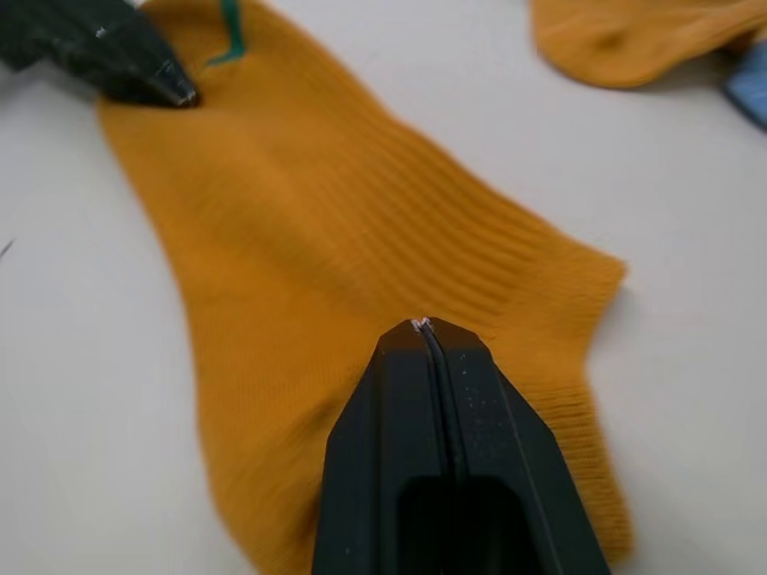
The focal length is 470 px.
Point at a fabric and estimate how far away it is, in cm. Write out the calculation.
Location: (315, 224)
Edge pixels: (180, 289), (622, 269)
Apparent size = sqrt((622 - 180)^2 + (289 - 269)^2) = 442 px
Physical size ≈ 10.6 cm
Depth = focal length * physical size / apparent size = 470 * 10.6 / 442 = 11.3 cm
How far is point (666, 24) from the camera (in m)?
0.17
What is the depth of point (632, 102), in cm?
15.9
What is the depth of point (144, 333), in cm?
11.2
